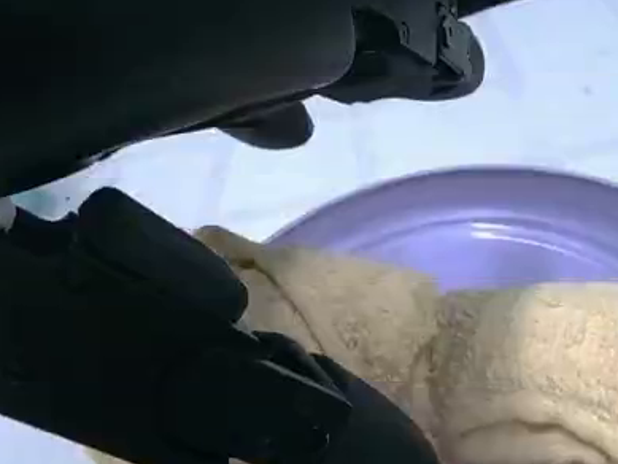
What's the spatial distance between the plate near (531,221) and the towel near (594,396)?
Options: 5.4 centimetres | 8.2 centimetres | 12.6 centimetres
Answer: 12.6 centimetres
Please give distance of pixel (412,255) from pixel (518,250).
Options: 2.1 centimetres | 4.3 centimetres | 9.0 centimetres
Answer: 4.3 centimetres
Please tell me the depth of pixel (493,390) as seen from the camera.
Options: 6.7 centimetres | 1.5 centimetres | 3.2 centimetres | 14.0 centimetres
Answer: 14.0 centimetres
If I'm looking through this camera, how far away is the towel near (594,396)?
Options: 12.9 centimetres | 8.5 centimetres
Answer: 12.9 centimetres
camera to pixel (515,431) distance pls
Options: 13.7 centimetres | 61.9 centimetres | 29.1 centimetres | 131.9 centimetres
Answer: 13.7 centimetres
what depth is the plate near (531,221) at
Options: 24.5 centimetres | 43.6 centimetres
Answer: 24.5 centimetres
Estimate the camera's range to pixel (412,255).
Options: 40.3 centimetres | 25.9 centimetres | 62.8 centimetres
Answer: 25.9 centimetres
